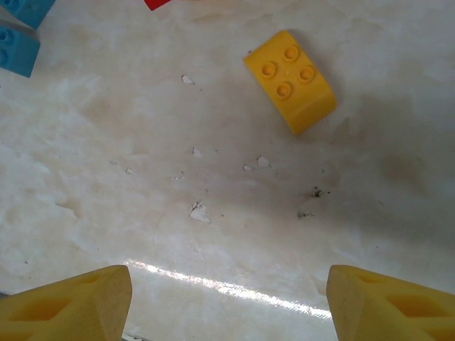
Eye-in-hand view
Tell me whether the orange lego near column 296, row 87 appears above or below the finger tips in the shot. above
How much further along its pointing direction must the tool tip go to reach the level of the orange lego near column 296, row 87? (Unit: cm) 10.3 centimeters
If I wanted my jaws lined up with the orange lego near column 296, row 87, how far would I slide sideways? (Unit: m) right by 0.041 meters
